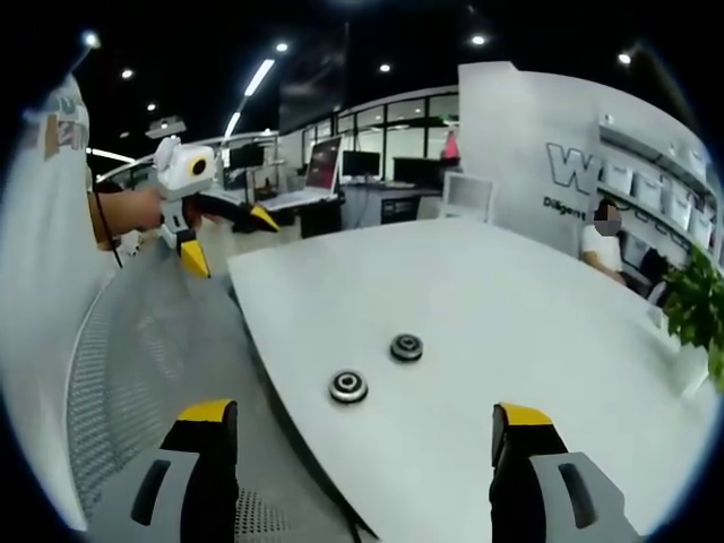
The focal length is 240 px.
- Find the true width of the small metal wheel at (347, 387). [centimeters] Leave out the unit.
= 4.0
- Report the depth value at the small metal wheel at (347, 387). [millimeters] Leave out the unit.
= 238
